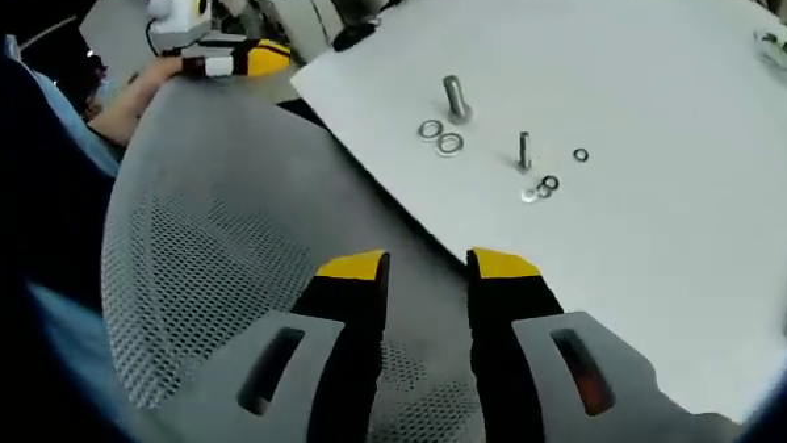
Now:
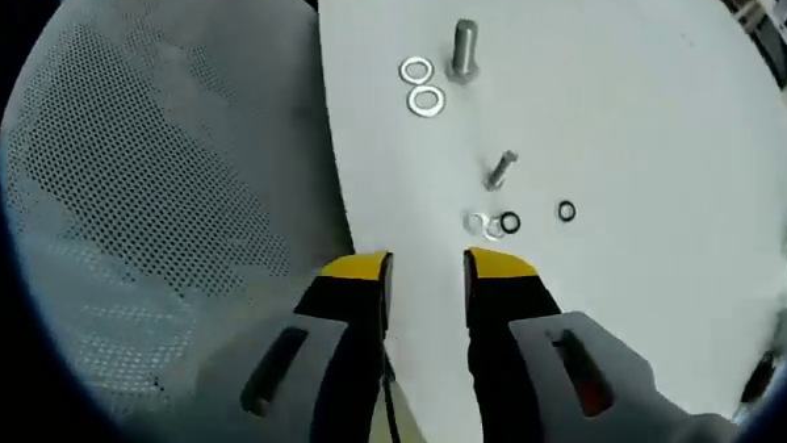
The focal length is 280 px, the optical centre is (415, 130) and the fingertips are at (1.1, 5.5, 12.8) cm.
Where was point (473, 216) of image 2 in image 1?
[525, 191]
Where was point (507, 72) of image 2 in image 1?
[490, 98]
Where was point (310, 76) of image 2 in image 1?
[351, 173]
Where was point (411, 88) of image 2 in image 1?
[433, 143]
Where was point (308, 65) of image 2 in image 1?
[345, 165]
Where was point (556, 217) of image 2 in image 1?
[575, 161]
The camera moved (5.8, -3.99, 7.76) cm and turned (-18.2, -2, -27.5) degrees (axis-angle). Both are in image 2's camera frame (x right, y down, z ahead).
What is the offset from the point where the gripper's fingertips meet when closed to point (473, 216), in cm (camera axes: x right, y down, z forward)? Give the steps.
Same point in image 1: (525, 191)
Lens distortion: too large to triangulate
Depth by eye ≈ 21.7 cm
Right of the camera ≈ 4.7 cm
Down from the camera ≈ 7.1 cm
From the fingertips = (right, down, depth) − fingertips = (4.7, 7.1, 21.7) − (1.1, 5.5, 12.8) = (3.6, 1.6, 8.9) cm
Would closing now pinch that exact spot? no
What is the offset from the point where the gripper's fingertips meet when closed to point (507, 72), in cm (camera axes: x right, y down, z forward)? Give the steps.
Same point in image 1: (490, 98)
Lens distortion: too large to triangulate
Depth by eye ≈ 28.2 cm
Right of the camera ≈ 9.8 cm
Down from the camera ≈ -6.1 cm
From the fingertips = (right, down, depth) − fingertips = (9.8, -6.1, 28.2) − (1.1, 5.5, 12.8) = (8.7, -11.6, 15.4) cm
Would closing now pinch that exact spot? no
